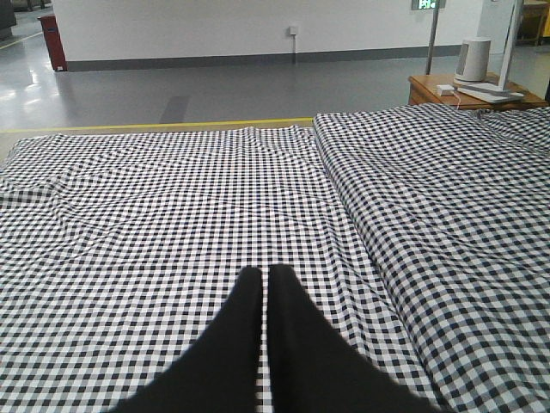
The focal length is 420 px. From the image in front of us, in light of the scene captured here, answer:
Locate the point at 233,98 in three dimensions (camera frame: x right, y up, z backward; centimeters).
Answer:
(-28.3, 77.6, -366.6)

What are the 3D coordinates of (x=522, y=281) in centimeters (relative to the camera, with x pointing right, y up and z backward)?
(38.5, -14.0, -64.7)

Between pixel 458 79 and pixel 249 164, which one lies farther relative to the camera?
pixel 458 79

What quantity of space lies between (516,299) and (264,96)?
3214 mm

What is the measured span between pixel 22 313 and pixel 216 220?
16.44 inches

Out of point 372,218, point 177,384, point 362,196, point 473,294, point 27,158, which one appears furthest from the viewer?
point 27,158

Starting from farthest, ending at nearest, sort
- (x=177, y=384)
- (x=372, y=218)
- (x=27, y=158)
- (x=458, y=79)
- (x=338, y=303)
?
(x=458, y=79) → (x=27, y=158) → (x=372, y=218) → (x=338, y=303) → (x=177, y=384)

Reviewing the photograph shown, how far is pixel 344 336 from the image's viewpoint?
668mm

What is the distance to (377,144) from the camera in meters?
1.193

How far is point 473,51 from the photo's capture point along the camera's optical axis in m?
1.842

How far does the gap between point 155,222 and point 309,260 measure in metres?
0.379

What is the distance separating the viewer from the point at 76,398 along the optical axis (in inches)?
23.51

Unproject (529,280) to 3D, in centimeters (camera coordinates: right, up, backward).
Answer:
(39.8, -13.8, -64.9)

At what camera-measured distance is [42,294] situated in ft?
2.579

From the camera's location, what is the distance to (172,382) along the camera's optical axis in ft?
0.215

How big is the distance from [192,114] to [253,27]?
5.722 ft

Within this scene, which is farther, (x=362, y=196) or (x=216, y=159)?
(x=216, y=159)

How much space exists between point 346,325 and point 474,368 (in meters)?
0.202

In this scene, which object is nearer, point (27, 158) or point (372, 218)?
point (372, 218)

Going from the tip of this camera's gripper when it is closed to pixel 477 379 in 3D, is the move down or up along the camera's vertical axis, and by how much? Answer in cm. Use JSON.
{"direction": "down", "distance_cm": 20.3}

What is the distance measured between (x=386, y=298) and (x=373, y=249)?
4.37 inches

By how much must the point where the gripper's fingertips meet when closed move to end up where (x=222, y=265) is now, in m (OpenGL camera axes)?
(-0.087, -0.122, -0.723)

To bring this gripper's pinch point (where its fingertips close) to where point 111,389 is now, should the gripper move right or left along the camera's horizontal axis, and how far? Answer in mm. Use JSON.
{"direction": "left", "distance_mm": 220}

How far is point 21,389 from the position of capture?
0.613 m

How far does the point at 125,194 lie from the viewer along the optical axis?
3.676 feet

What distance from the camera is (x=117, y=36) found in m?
4.516

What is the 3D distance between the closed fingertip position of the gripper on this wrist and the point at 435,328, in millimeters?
571
